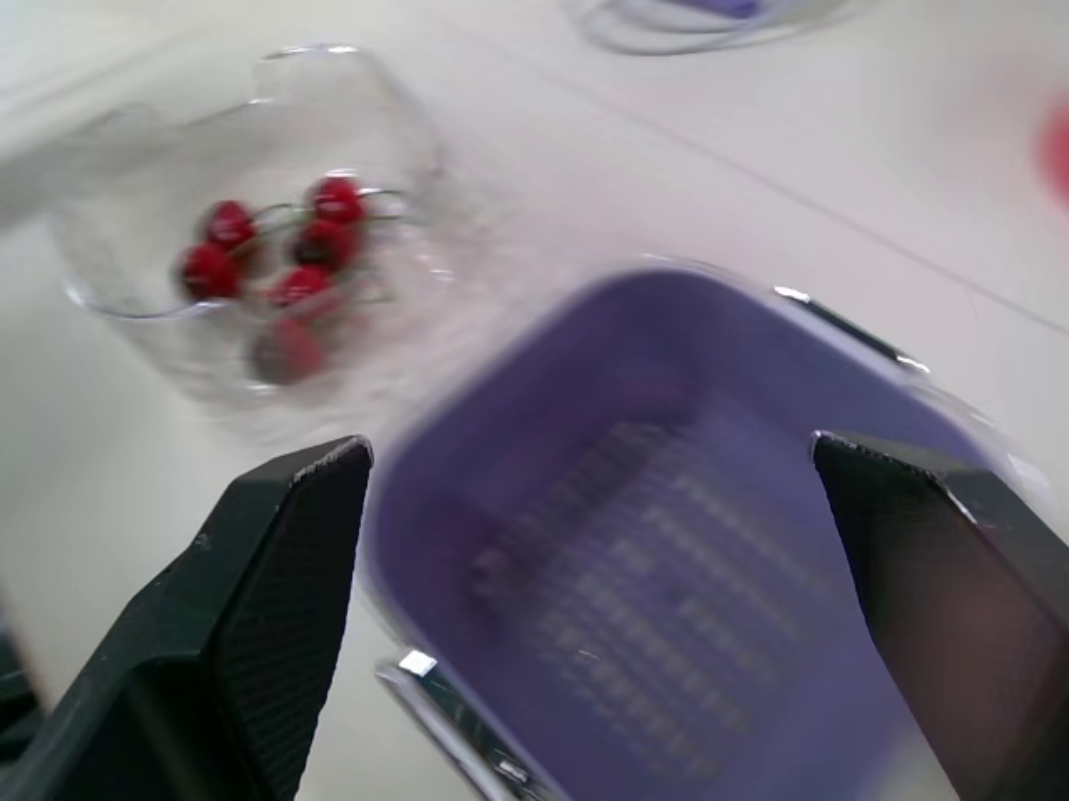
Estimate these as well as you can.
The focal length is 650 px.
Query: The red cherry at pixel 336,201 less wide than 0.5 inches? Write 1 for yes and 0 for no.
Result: 0
